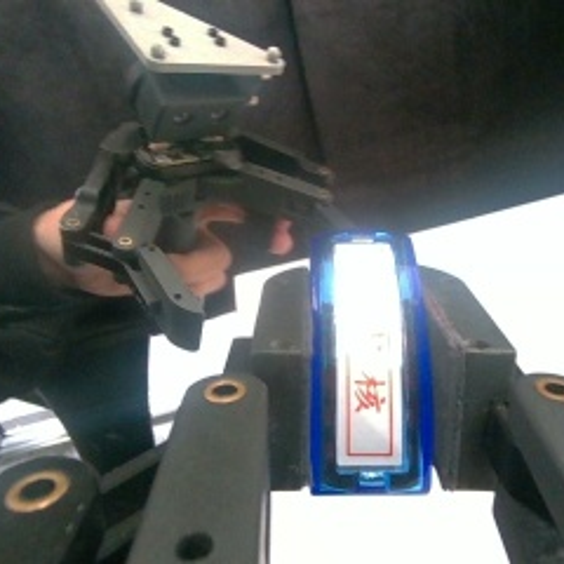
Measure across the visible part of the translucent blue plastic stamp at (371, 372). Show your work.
Real size ≈ 4.6 cm
Endpoints: (371, 233), (371, 492)
Apparent size = 492 − 233 = 259 px
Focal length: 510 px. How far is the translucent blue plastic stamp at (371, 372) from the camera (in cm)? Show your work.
Depth = focal length × real size ÷ apparent size = 510 × 4.6 ÷ 259 = 9.1 cm
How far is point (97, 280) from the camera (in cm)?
29.9
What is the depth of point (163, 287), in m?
0.20
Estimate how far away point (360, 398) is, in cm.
8.3
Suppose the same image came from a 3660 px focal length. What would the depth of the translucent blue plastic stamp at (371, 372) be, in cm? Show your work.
Depth = focal length × real size ÷ apparent size = 3660 × 4.6 ÷ 259 = 65.0 cm
